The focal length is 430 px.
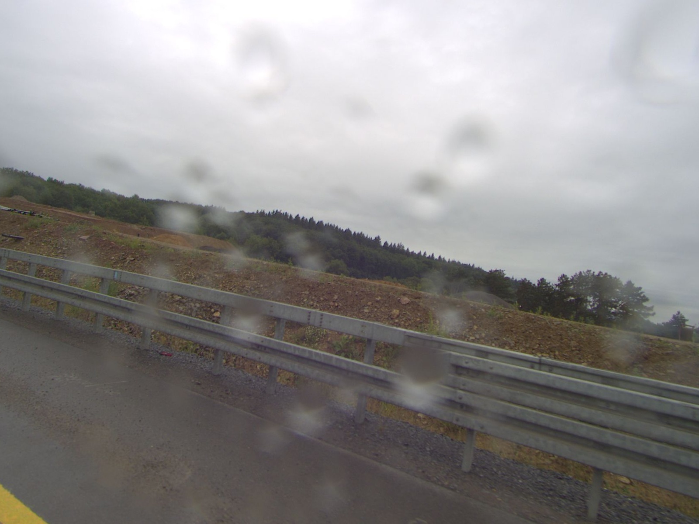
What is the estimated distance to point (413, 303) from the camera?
42.1ft

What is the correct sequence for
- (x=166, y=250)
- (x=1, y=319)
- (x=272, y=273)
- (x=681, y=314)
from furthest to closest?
1. (x=681, y=314)
2. (x=166, y=250)
3. (x=272, y=273)
4. (x=1, y=319)

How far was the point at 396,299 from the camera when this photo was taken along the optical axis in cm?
1298

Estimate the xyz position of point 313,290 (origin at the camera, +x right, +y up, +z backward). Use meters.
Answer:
(-1.20, -0.89, -13.98)

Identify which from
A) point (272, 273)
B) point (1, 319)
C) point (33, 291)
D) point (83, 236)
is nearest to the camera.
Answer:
point (1, 319)

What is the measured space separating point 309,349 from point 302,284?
3.17 m

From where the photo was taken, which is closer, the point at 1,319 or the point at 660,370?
the point at 1,319

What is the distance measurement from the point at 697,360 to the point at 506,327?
3886 millimetres

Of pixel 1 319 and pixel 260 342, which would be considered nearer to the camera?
pixel 1 319

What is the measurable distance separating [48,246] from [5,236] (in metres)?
2.96

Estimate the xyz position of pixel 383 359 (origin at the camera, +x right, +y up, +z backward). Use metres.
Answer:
(0.85, -2.36, -10.82)

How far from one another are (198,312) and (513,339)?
328 inches

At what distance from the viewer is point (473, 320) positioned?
11.9 m

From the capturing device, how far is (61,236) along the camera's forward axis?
22.1 meters

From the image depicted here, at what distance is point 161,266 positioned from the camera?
17177 millimetres

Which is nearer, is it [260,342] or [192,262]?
[260,342]

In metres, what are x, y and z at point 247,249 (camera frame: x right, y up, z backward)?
(-3.99, 0.47, -16.77)

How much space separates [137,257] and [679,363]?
1880cm

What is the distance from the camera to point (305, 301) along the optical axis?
1330 centimetres

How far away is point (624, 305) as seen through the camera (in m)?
81.7

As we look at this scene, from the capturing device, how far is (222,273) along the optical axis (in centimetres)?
1623

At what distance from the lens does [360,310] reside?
12818 millimetres

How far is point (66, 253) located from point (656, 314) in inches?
3613
